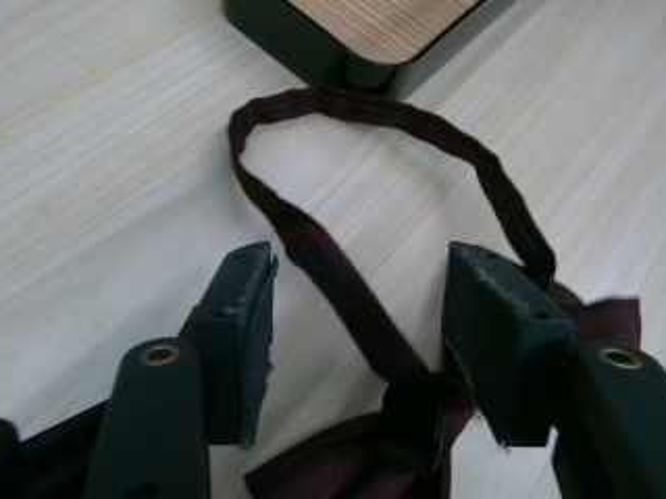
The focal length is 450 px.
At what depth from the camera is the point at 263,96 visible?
17.3 cm

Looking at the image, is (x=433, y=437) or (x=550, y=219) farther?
(x=550, y=219)

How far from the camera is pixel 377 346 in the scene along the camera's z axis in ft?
0.415

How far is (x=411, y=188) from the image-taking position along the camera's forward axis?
0.596 ft

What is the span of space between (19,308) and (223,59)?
12.4cm

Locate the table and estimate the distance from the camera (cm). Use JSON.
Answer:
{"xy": [36, 156], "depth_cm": 15.8}

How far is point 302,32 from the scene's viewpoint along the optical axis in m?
0.174

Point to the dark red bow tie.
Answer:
[379,437]

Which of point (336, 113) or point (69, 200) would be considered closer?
point (69, 200)

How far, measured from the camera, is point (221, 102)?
18.2 centimetres

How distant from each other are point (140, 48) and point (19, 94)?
0.049 meters

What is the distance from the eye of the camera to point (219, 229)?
0.524ft

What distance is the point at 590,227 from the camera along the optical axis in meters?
0.191

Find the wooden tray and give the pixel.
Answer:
(348,48)

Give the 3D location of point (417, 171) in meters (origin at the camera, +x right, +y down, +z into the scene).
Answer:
(0.034, -0.032, 0.186)

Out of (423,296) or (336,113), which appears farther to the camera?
(336,113)

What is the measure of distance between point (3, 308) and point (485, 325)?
14.1cm

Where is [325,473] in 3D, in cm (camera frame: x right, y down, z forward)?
(-0.2, 6.3, 12.7)

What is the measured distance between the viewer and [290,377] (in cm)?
14.4

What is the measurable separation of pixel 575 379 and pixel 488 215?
0.402 feet
